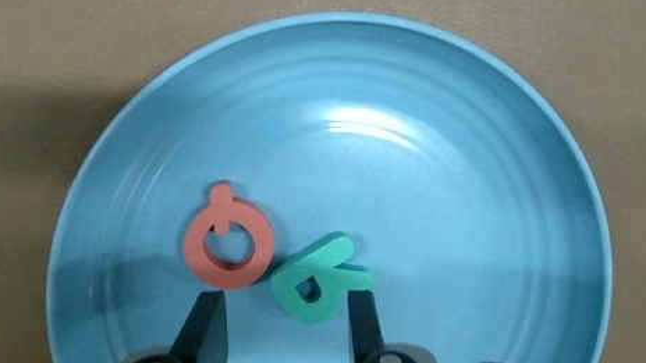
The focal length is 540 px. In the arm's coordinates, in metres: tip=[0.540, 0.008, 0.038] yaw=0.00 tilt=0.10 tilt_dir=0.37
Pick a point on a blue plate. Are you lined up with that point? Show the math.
Blue plate: pixel (379, 130)
Going straight down, the gripper lands at: (283, 282)
Gap right in the picture ≈ 0.036 m
Gap up in the picture ≈ 0.054 m
Picture right, in the arm's axes = (cos(yaw), sin(yaw)) = (cos(0.00), sin(0.00)) = (1.000, 0.000)
Picture up, in the arm's axes = (-sin(yaw), cos(yaw)) = (0.000, 1.000)
Move = gap right * picture right + gap up * picture up = 0.036 * (1.000, 0.000) + 0.054 * (0.000, 1.000) = (0.036, 0.054) m
Goal = tip + move = (0.540, 0.008) + (0.036, 0.054) = (0.576, 0.062) m
Length of the move = sqrt(0.036^2 + 0.054^2) = 0.065 m
Lined up (within 0.02 m)? 0.065 >= 0.02, so no
